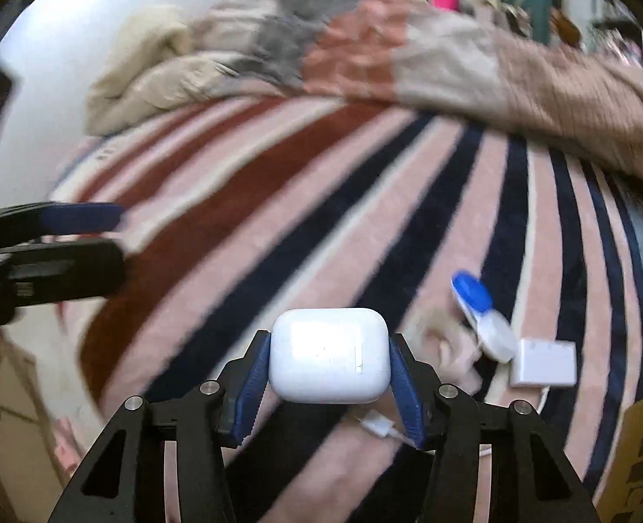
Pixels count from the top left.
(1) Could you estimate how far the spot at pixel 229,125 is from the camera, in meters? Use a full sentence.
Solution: The range from the camera to the spot at pixel 229,125 is 0.326 meters.
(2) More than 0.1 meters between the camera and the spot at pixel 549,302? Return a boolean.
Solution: true
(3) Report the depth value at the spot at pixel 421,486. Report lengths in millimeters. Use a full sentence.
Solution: Seen from the camera, the spot at pixel 421,486 lies at a depth of 87 millimeters.
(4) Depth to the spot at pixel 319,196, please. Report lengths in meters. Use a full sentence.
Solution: In camera coordinates, the spot at pixel 319,196 has a depth of 0.211 meters.
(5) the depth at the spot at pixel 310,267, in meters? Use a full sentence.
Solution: The spot at pixel 310,267 sits 0.170 meters from the camera.
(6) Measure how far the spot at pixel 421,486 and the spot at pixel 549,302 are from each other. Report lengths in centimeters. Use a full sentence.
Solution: The estimated distance from the spot at pixel 549,302 to the spot at pixel 421,486 is 14.6 centimeters.
